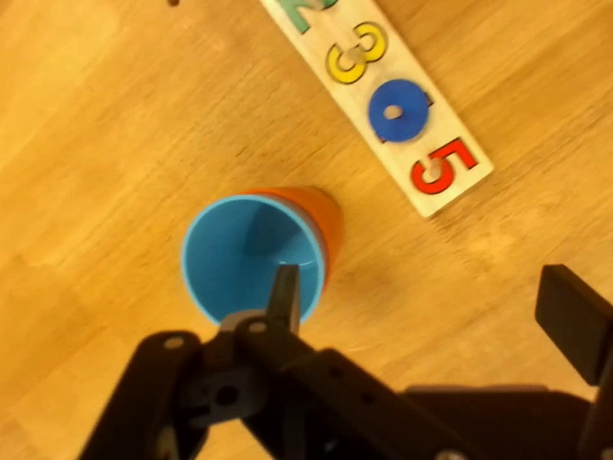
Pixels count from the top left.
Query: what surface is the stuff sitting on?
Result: A light wood-grain surface
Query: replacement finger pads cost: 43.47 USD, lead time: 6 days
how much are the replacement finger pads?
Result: The replacement finger pads cost 43.47 USD.
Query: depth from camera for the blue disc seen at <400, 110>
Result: approx. 28.4 cm
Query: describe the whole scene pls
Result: A black gripper reaches in from the bottom of the frame, with one finger at a cup that is blue inside and orange outside. Above and to the right is a pale wooden board with colored numbers and a blue disc with a hole sitting on it. Everything is on a wood-grain surface.
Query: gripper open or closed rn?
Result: Open
